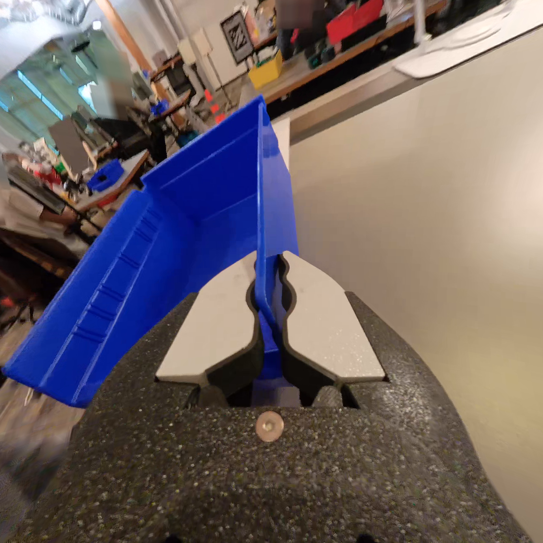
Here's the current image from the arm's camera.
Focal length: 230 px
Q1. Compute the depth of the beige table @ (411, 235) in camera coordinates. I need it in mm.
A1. 223 millimeters, roughly.

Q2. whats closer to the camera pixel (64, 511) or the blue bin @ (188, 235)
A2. Should be pixel (64, 511).

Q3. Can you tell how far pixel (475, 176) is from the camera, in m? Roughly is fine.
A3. About 0.23 meters.

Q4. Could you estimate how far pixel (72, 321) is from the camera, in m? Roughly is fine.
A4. I'd estimate 0.20 meters.

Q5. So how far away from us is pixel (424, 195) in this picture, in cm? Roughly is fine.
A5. About 25 centimeters from the camera.

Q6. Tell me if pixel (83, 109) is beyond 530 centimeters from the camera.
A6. no

